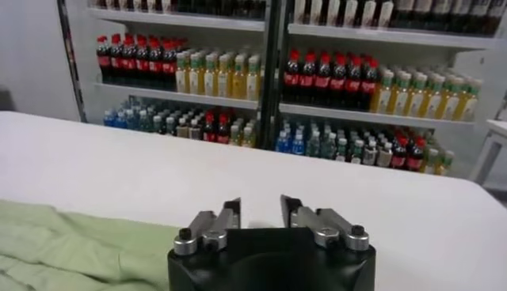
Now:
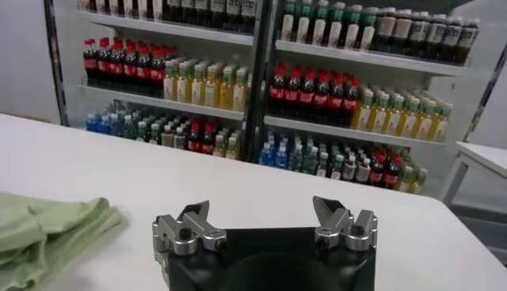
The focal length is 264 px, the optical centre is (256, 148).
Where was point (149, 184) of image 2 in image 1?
[165, 176]
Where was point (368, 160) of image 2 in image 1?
[390, 145]
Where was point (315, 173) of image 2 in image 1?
[334, 160]
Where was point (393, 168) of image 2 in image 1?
[416, 152]
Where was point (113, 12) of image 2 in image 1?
[123, 7]
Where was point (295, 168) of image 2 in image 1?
[312, 155]
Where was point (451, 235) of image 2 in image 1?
[490, 219]
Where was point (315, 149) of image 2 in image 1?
[333, 136]
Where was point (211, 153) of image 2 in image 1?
[227, 143]
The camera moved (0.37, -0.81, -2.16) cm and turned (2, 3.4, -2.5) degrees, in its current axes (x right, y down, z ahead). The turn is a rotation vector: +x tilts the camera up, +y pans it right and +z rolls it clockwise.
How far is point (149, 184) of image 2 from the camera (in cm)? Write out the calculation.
In image 1: (165, 176)
Lens distortion: small
Corrected for the turn = (165, 176) rotated by (-2, -3.4, 2.5) degrees = (145, 182)
Parallax in x = 145 − 149 = -4 px, too small to triangulate
Depth ≈ 48.0 cm
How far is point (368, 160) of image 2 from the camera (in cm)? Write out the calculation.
In image 1: (390, 145)
Lens distortion: small
Corrected for the turn = (390, 145) rotated by (-2, -3.4, 2.5) degrees = (371, 160)
Parallax in x = 371 − 368 = 3 px, too small to triangulate
Depth ≈ 131.7 cm
